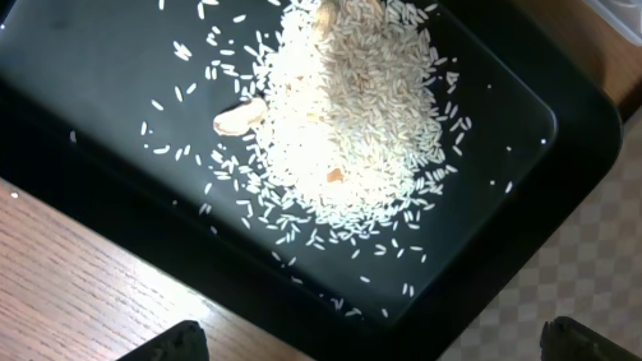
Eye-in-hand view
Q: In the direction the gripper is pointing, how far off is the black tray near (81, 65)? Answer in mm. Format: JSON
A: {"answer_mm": 128}
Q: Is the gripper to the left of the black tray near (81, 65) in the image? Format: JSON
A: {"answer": false}
